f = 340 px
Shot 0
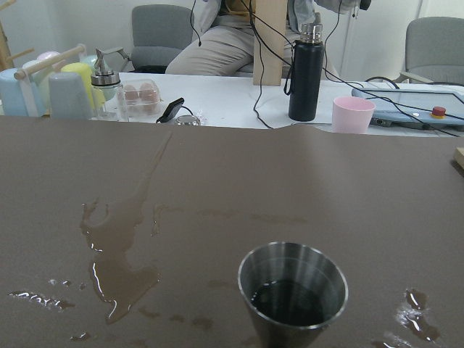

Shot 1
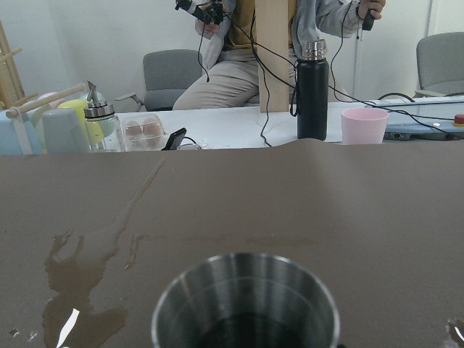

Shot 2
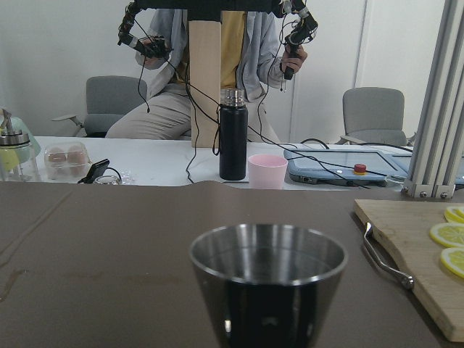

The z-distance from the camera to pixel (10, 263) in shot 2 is 34.9 cm.
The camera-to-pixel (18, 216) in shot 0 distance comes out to 36.5 cm.
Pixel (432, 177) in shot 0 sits 44.0 cm from the camera.
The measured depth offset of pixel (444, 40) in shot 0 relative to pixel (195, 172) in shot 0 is 137.0 cm.
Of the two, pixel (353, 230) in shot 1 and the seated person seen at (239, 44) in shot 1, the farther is the seated person seen at (239, 44) in shot 1.
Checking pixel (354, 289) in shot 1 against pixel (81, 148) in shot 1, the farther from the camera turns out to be pixel (81, 148) in shot 1.
